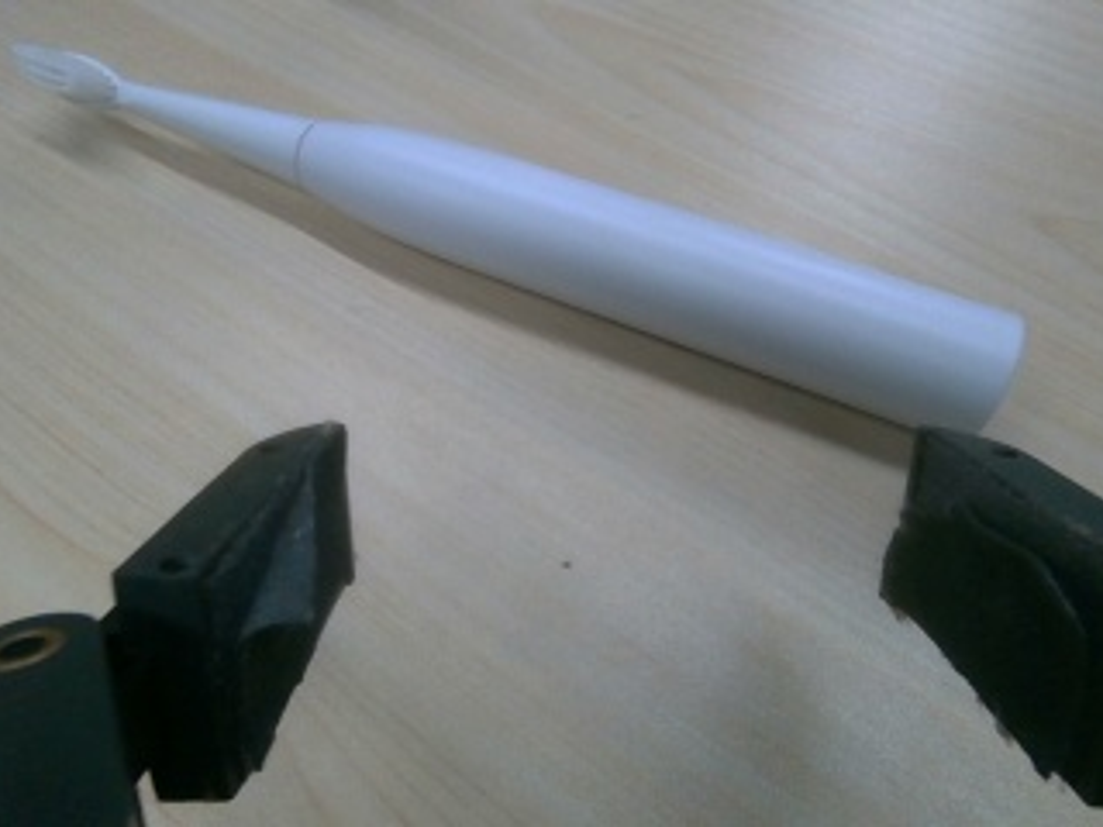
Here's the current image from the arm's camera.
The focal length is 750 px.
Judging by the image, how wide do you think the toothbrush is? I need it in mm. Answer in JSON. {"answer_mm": 25}
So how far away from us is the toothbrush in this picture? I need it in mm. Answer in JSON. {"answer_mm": 138}
